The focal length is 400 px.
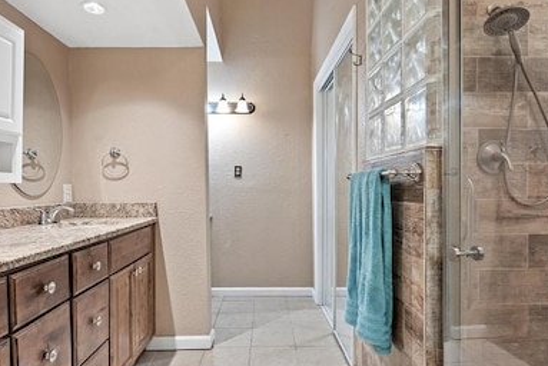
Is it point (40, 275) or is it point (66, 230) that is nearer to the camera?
point (40, 275)

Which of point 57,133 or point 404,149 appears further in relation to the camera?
point 57,133

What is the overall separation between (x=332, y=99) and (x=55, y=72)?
6.97ft

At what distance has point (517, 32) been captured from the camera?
1.33m

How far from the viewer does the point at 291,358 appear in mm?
2671

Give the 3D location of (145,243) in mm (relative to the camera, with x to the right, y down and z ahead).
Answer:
(-836, 393, 2564)

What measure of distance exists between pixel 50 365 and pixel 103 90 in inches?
76.2

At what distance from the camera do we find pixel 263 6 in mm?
4109

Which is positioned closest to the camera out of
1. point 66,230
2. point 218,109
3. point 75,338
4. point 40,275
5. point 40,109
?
point 40,275

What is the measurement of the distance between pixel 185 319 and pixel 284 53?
276cm

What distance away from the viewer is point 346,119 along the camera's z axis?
2846mm

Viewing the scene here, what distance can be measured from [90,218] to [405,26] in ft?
7.52

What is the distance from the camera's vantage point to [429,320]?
1.37 metres

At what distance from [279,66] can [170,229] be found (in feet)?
7.16

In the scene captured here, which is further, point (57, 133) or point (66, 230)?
point (57, 133)

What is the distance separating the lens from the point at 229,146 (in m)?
4.11

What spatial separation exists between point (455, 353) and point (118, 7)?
90.1 inches

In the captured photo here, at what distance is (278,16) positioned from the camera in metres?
4.11

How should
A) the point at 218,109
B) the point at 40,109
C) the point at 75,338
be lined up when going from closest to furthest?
the point at 75,338 < the point at 40,109 < the point at 218,109

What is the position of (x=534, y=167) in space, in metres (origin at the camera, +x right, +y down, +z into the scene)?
(0.84, -0.05, 1.30)

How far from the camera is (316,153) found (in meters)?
3.86

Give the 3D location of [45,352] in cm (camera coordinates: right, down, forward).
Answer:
(-79, 58, 135)

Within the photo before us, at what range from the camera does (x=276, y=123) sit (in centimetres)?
411
